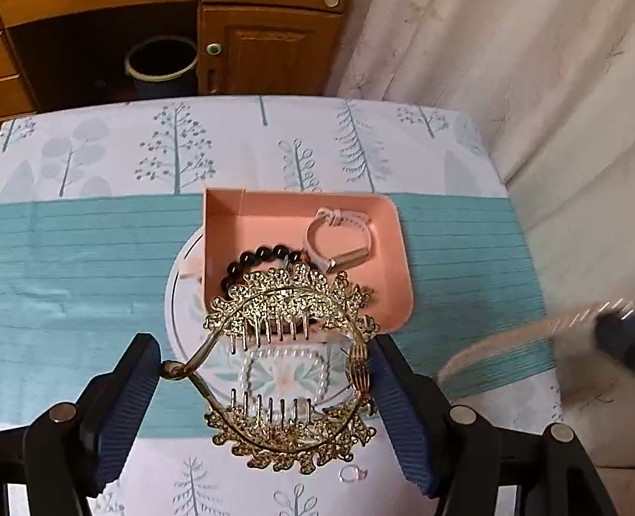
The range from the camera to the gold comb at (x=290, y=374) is 30.7 cm.
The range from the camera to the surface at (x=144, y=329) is 28.8 cm.
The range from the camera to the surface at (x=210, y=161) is 36.5 cm.
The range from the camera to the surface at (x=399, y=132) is 44.7 cm.
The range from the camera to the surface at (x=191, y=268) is 31.9 cm.
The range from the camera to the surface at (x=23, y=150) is 31.2 cm.
